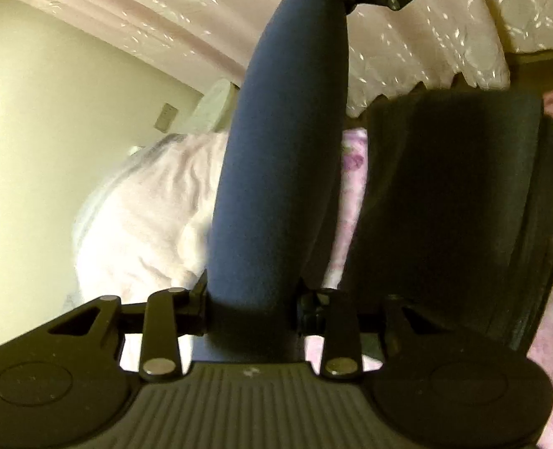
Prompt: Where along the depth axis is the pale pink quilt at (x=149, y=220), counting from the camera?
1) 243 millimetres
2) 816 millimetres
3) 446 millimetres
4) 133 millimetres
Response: 2) 816 millimetres

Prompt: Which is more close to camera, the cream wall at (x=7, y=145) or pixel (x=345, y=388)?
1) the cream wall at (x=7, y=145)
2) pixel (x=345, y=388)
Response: 2) pixel (x=345, y=388)

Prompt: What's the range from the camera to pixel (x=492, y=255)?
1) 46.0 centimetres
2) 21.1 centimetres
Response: 2) 21.1 centimetres

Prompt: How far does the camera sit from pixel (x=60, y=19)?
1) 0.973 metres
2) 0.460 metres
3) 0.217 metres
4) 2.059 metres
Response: 1) 0.973 metres

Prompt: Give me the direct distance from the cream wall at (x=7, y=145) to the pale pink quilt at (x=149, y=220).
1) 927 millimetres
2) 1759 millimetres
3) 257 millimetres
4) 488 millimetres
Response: 1) 927 millimetres

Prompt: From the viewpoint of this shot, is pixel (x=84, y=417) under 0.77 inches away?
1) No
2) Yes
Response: 1) No

